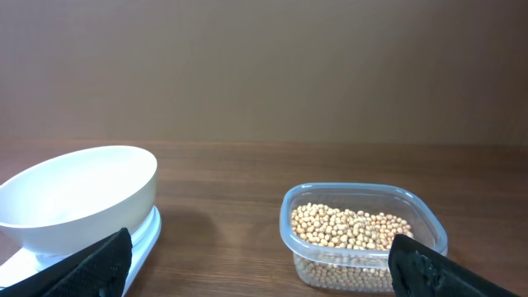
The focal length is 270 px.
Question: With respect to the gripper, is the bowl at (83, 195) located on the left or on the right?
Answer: Left

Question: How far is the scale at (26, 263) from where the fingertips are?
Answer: 34.8 centimetres

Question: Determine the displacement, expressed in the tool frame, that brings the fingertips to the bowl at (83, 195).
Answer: 24.5 centimetres left, 13.8 centimetres down, 23.0 centimetres forward

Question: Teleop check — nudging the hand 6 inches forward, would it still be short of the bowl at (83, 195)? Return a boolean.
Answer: True

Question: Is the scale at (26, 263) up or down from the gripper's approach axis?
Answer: Down

